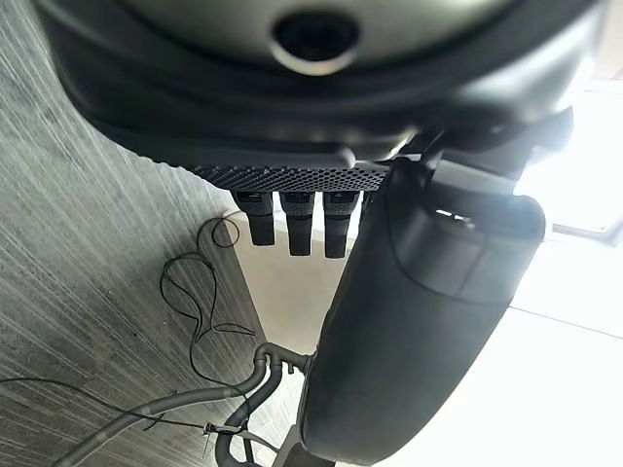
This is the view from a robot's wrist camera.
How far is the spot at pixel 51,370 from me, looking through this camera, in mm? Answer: 726 millimetres
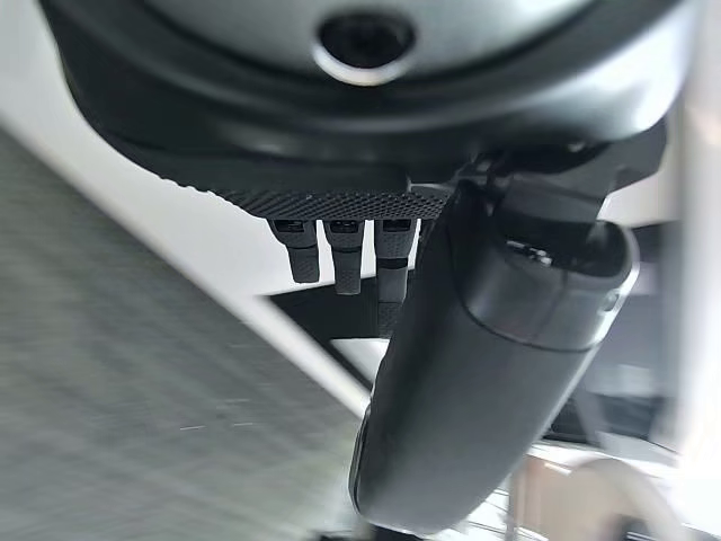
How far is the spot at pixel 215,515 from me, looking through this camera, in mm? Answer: 677 millimetres
